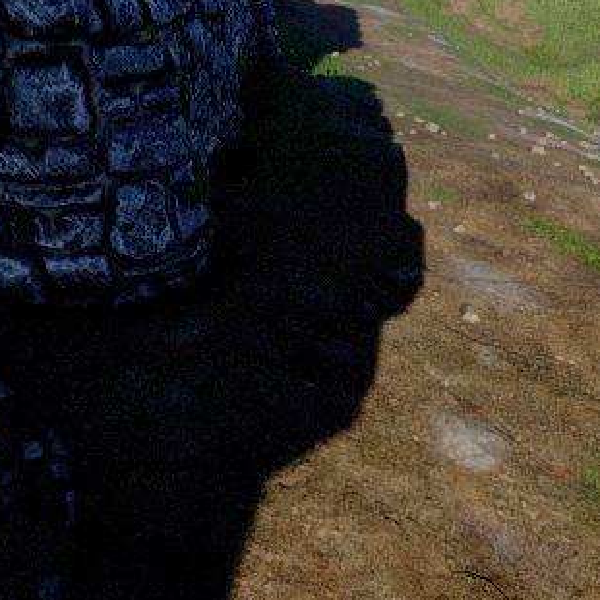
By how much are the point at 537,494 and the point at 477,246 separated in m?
3.87

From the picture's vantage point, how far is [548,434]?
532cm

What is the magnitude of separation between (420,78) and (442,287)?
1908 cm

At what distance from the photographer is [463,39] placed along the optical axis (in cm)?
5043

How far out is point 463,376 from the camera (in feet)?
18.8

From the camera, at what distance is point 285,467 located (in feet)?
14.7

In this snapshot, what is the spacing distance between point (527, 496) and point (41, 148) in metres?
4.71

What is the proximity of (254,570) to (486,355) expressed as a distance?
10.6ft

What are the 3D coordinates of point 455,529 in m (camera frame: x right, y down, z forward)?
(1.07, 1.53, 4.35)

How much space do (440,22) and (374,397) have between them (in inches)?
2124

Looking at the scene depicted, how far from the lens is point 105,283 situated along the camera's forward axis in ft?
18.2

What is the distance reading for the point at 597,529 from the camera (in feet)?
15.1

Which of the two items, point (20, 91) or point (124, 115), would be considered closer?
point (20, 91)

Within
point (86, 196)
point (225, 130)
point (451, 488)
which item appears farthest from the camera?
point (225, 130)

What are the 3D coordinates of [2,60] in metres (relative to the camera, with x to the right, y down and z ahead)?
(-2.38, -1.94, 4.88)

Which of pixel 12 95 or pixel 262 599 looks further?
pixel 12 95

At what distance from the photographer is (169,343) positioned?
537cm

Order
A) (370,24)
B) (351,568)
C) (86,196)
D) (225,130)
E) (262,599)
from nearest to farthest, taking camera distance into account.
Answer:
1. (262,599)
2. (351,568)
3. (86,196)
4. (225,130)
5. (370,24)

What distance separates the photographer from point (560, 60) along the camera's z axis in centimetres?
5195

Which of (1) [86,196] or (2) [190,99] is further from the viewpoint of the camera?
(2) [190,99]

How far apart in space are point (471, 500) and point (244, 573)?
1.74 metres

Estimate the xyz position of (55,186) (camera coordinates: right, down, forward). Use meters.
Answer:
(-2.06, -0.98, 5.22)

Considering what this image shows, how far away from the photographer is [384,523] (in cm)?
426
